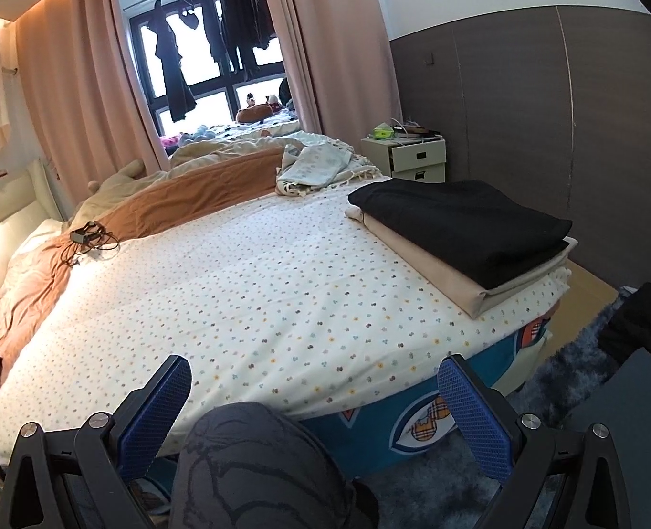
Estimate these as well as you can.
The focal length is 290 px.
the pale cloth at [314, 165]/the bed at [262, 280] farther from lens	The pale cloth
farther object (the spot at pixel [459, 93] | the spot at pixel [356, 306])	The spot at pixel [459, 93]
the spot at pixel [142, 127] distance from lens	143.8 centimetres
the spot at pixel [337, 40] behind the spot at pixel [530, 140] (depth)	47.2 centimetres
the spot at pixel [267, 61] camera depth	227.0 centimetres
